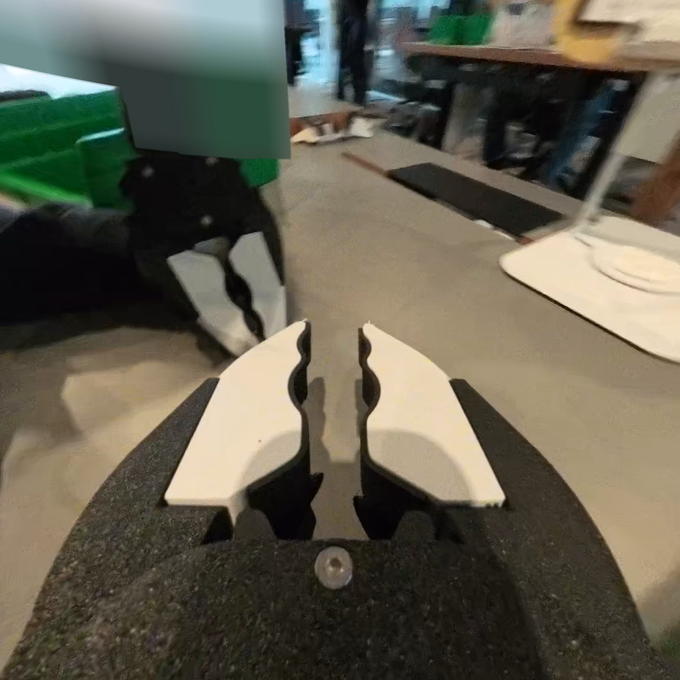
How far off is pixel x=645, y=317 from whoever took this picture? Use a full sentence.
Pixel x=645, y=317 has a depth from the camera of 266 millimetres.
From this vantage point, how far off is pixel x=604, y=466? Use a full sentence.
The camera is separated from pixel x=604, y=466 by 177 millimetres.
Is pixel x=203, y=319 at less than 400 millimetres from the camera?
yes
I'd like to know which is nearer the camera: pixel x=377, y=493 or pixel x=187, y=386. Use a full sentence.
In the depth comparison of pixel x=377, y=493 and pixel x=187, y=386, the closer one is pixel x=377, y=493.
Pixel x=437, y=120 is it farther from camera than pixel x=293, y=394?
yes
